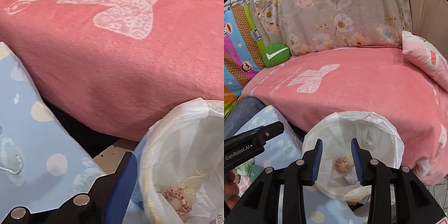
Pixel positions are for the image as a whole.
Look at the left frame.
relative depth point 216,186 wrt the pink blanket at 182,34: 3.3 inches
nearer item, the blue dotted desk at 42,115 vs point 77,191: Point 77,191
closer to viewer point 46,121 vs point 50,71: Point 46,121
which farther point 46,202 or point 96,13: Point 96,13
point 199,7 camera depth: 16.6 inches
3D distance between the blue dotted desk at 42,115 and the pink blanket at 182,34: 10.6 inches
